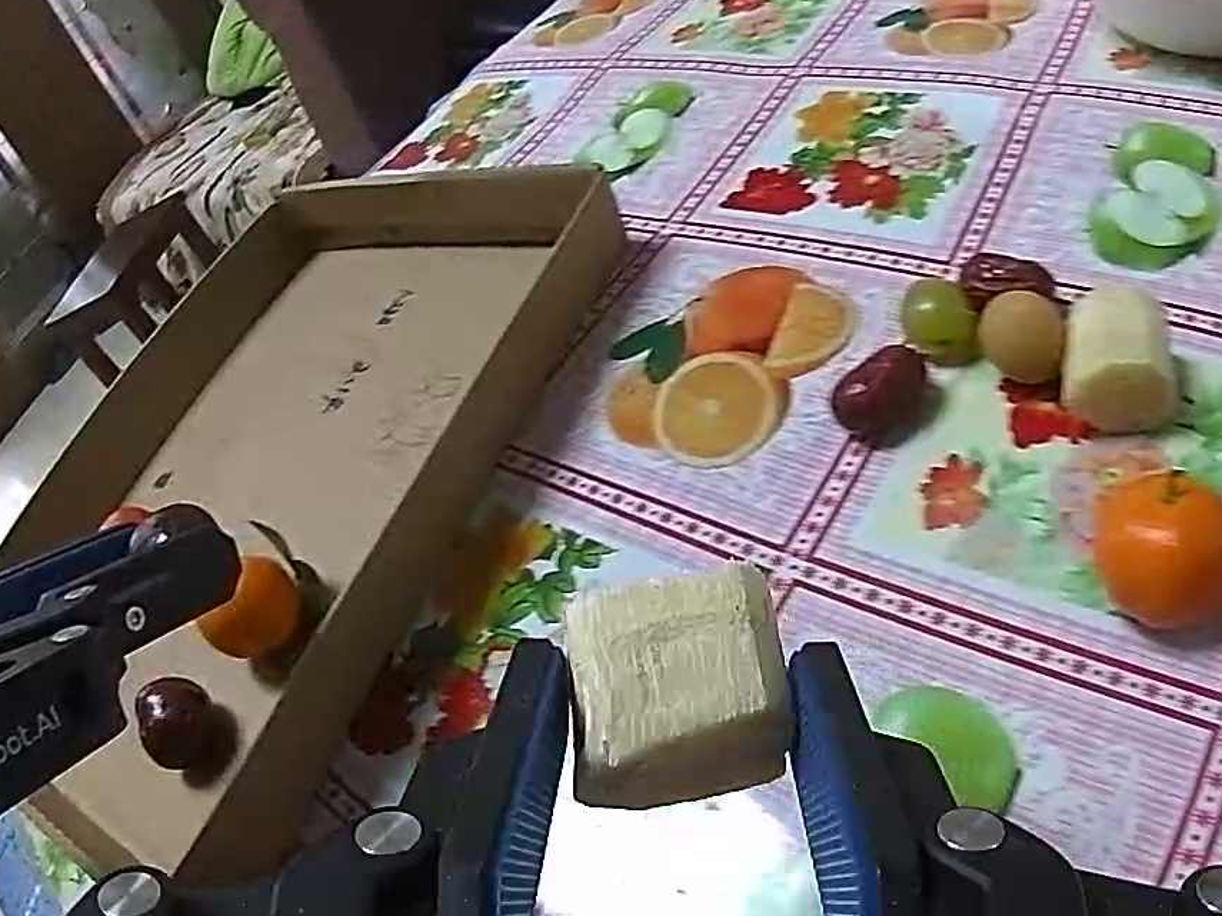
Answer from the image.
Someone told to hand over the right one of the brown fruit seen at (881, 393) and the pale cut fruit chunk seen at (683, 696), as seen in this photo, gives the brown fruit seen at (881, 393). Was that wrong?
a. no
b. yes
a.
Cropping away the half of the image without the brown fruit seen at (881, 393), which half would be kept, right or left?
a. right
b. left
a.
